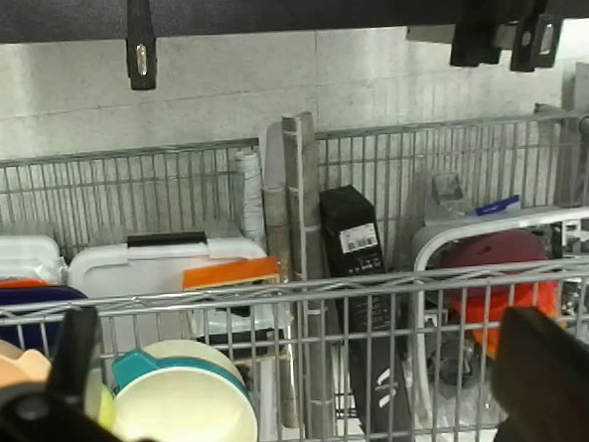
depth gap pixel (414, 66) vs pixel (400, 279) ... 0.7 meters
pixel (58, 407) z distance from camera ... 0.1 meters
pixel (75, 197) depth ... 1.3 meters
